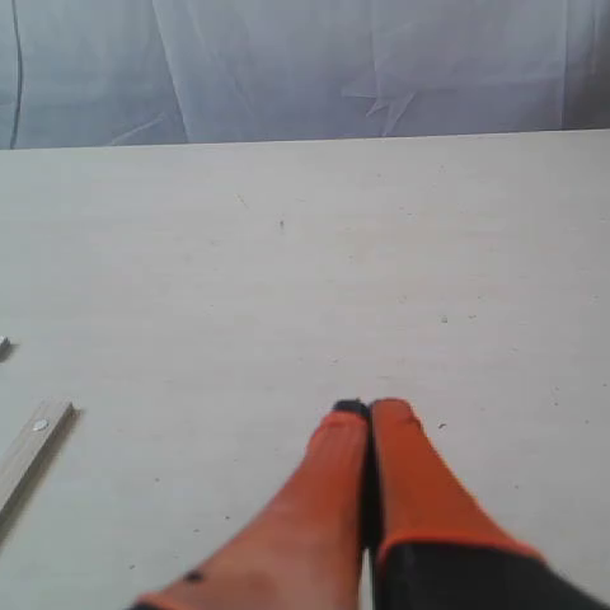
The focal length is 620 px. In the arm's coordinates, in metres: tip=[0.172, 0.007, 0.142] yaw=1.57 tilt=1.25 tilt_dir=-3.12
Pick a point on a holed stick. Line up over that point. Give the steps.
Holed stick: at (15, 472)
Going straight down, the gripper lands: below the image
Error right in the image ≈ -0.195 m
Error up in the image ≈ 0.120 m
Image right, in the arm's axes = (cos(yaw), sin(yaw)) = (cos(1.57), sin(1.57)) = (0.001, 1.000)
Image up, in the arm's axes = (-sin(yaw), cos(yaw)) = (-1.000, 0.001)
Move = error right × image right + error up × image up = -0.195 × (0.001, 1.000) + 0.120 × (-1.000, 0.001) = (-0.120, -0.195) m
Goal = tip + move = (0.172, 0.007) + (-0.120, -0.195) = (0.052, -0.188) m
Length of the move = √((-0.120)² + (-0.195)²) = 0.229 m
Lined up before moving (within 0.02 m)? 0.229 ≥ 0.02, so no
